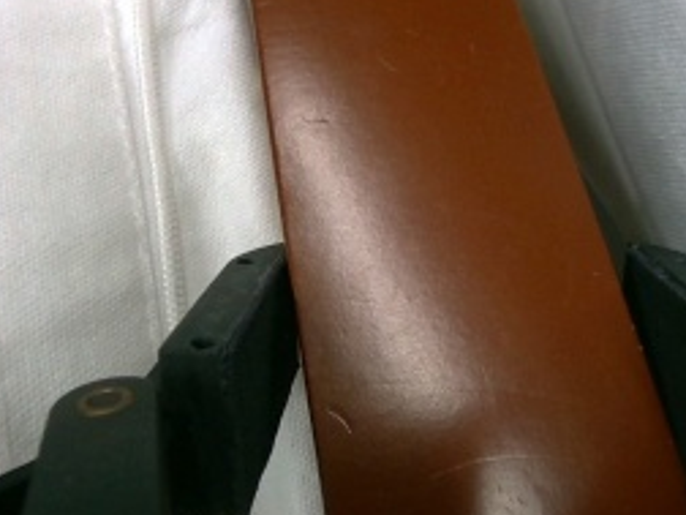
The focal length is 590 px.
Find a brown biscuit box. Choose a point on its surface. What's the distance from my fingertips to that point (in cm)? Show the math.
Where the fingertips would meet: at (454, 282), depth ≈ 11.2 cm
Brown biscuit box: at (445, 260), depth ≈ 8.2 cm
Forward = object depth - fingertip depth = 8.2 - 11.2 = -3.0 cm
Right of the fingertips ≈ -0.4 cm
Down from the fingertips ≈ -0.5 cm
Total distance = √(forward² + right² + down²) = √((-3.0)² + (-0.4)² + (-0.5)²) = 3.1 cm
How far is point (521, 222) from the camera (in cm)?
8.5
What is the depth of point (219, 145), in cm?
12.4
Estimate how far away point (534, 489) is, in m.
0.073
